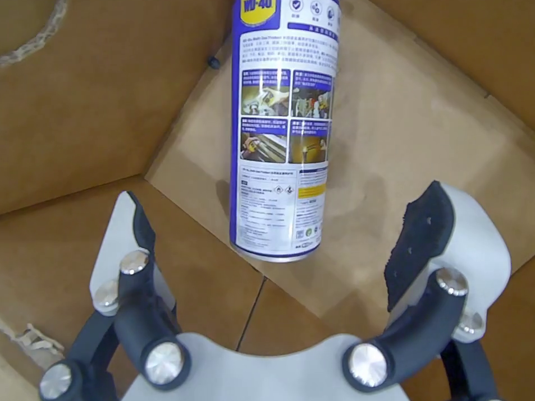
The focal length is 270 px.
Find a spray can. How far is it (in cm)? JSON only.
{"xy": [286, 13], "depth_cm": 13.0}
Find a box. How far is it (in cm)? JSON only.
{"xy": [493, 63], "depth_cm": 14.1}
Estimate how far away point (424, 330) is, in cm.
6.4
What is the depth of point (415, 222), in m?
0.10
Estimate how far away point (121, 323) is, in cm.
6.8
